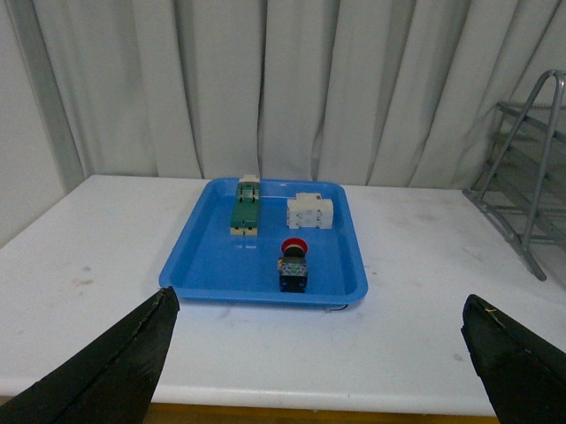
(1) So which is further, the point at (409, 17) or the point at (401, 147)?
Solution: The point at (401, 147).
(2) So which is further, the point at (480, 113) or the point at (416, 344)?
Solution: The point at (480, 113).
(3) So which is further, the point at (182, 283) or the point at (340, 342)?
Solution: The point at (182, 283).
(4) Give the depth of the point at (156, 55) relative to the camera. Give it in inches. Round it.
Solution: Approximately 24 inches.
(5) Please compute the straight-line distance between the point at (416, 344) and the point at (480, 113). Give it in inches. Round it.
Solution: Approximately 18 inches.
(6) I'm wondering how far the point at (182, 283) is from the point at (409, 17). Give it in inches. Round it.
Solution: Approximately 21 inches.
